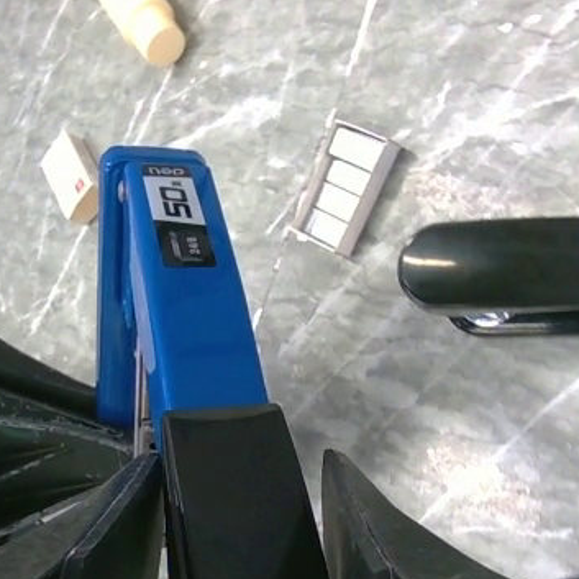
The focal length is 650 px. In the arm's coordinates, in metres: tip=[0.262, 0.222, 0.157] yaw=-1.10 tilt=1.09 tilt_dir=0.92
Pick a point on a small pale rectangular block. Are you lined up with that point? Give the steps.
Small pale rectangular block: pixel (69, 168)
Spot straight below the gripper: (488, 446)
Error right in the image ≈ -0.261 m
Error up in the image ≈ 0.173 m
Image right, in the arm's axes = (cos(yaw), sin(yaw)) = (cos(-1.10), sin(-1.10)) = (0.454, -0.891)
Image up, in the arm's axes = (-sin(yaw), cos(yaw)) = (0.891, 0.454)
Move = error right × image right + error up × image up = -0.261 × (0.454, -0.891) + 0.173 × (0.891, 0.454) = (0.036, 0.311) m
Goal = tip + move = (0.262, 0.222) + (0.036, 0.311) = (0.298, 0.533) m
Distance to move = √(0.036² + 0.311²) = 0.313 m
Lined up (within 0.02 m)? 0.313 ≥ 0.02, so no
